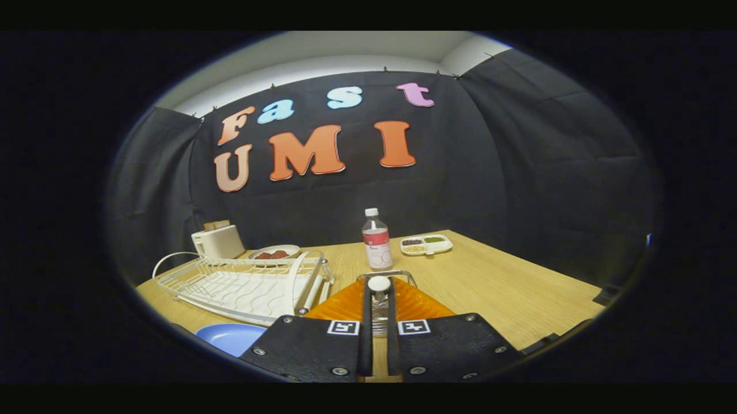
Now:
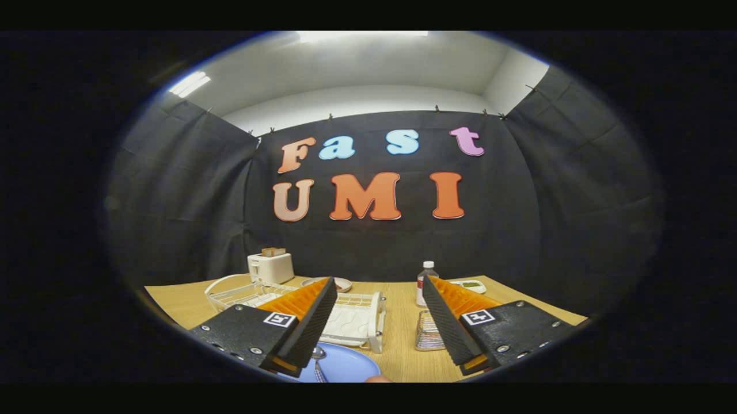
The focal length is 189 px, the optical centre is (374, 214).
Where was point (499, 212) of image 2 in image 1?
[455, 160]
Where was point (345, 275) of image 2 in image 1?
[295, 241]
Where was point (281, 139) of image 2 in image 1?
[222, 114]
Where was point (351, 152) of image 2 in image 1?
[290, 112]
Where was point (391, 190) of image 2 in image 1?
[332, 141]
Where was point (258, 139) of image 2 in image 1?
[201, 119]
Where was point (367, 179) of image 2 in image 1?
[306, 134]
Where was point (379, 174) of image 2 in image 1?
[318, 128]
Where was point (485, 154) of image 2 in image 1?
[435, 106]
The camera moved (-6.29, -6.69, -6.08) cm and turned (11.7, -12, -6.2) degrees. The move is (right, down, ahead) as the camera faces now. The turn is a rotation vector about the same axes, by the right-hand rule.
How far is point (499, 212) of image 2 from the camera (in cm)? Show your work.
In image 1: (455, 160)
Lens distortion: too large to triangulate
Depth by eye ≈ 75.4 cm
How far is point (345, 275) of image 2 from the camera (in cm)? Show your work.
In image 1: (295, 241)
Lens distortion: too large to triangulate
Depth by eye ≈ 83.4 cm
